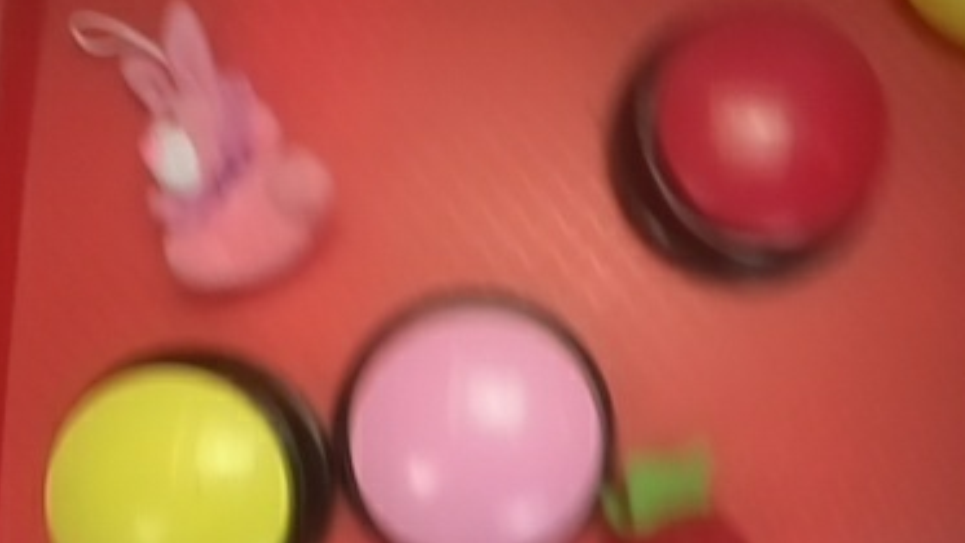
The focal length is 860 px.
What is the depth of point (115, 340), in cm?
26.9
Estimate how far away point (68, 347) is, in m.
0.268
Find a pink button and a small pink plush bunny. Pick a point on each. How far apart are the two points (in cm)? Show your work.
Pink button: at (477, 407), depth ≈ 24.0 cm
Small pink plush bunny: at (241, 197), depth ≈ 24.4 cm
Offset in the image plane ≈ 9.1 cm
Depth offset = 24.4 − 24.0 = 0.4 cm
Straight-line distance = √(offset in the image plane² + depth offset²) = √(9.1² + 0.4²) = 9.1 cm
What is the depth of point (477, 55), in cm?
27.8
